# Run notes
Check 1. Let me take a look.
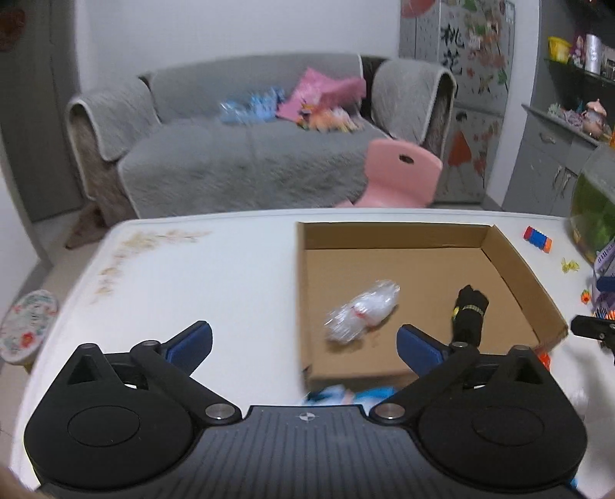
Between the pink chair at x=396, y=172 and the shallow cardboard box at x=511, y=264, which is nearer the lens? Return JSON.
{"answer": "shallow cardboard box"}
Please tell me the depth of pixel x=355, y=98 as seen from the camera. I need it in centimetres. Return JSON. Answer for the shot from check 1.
{"answer_cm": 121.3}
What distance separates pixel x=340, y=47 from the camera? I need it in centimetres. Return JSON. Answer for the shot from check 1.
{"answer_cm": 128.1}
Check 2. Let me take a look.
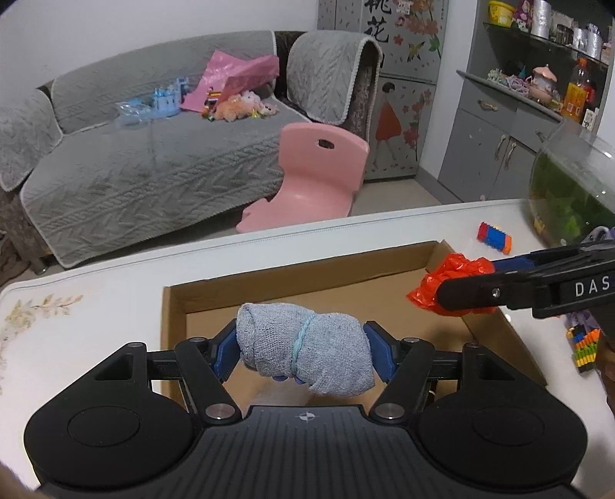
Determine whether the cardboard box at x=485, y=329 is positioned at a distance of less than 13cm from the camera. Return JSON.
{"answer": false}
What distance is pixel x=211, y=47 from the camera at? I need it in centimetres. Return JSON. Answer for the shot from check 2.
{"answer_cm": 100.7}
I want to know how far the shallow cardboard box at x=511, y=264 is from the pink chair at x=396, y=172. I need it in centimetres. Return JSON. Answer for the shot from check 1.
{"answer_cm": 61.9}
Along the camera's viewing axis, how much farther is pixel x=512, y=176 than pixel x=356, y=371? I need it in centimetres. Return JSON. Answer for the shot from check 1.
{"answer_cm": 91.1}
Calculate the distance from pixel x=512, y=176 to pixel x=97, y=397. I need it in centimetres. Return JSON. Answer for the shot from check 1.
{"answer_cm": 166.5}
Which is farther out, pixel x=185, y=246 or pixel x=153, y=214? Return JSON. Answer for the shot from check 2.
{"answer": "pixel x=153, y=214"}
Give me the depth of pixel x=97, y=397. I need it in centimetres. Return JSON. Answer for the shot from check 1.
{"answer_cm": 5.3}
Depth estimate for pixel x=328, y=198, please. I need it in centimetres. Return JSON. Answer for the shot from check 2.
{"answer_cm": 82.5}
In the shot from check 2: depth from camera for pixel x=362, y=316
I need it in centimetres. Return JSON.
{"answer_cm": 29.8}
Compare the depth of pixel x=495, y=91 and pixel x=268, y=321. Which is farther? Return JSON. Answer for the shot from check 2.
{"answer": "pixel x=495, y=91"}
